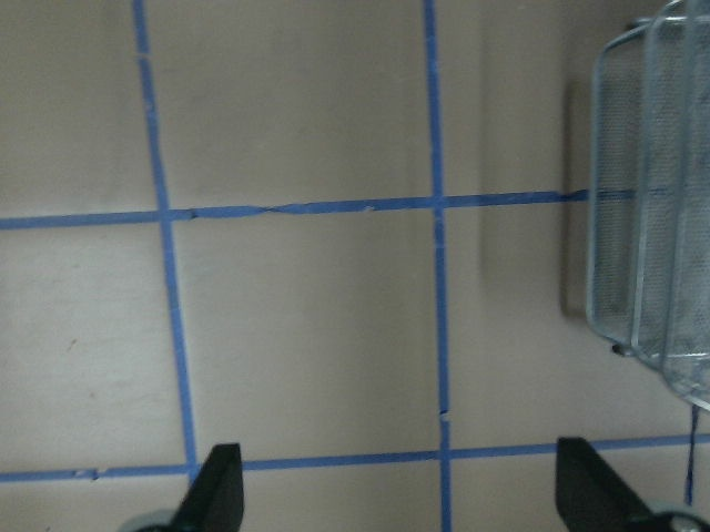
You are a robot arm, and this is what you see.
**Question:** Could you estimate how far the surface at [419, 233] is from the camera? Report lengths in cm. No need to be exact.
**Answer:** Around 45 cm.

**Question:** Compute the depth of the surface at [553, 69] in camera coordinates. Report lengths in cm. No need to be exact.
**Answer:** 44 cm.

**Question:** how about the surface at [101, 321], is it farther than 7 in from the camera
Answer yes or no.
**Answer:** Yes

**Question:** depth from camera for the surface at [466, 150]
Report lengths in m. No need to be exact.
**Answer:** It's roughly 0.44 m from the lens.

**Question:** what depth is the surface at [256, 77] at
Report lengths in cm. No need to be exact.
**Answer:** It's roughly 43 cm from the lens.

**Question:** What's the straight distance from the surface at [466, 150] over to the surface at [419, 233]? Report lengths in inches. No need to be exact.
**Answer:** Straight line: 3 in.

